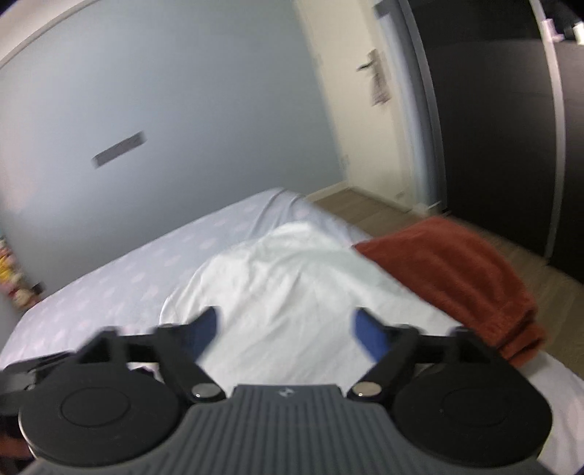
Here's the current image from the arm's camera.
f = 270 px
Straight-line distance, the rust-red fabric at (463, 270) to the bed at (109, 270): 138 centimetres.
Straight-line distance, pixel (339, 76) to pixel (308, 152): 75 centimetres.
Straight-line distance, pixel (196, 184) to pixel (60, 188): 114 centimetres.
Straight-line distance, pixel (417, 267) to pixel (420, 113): 151 centimetres.
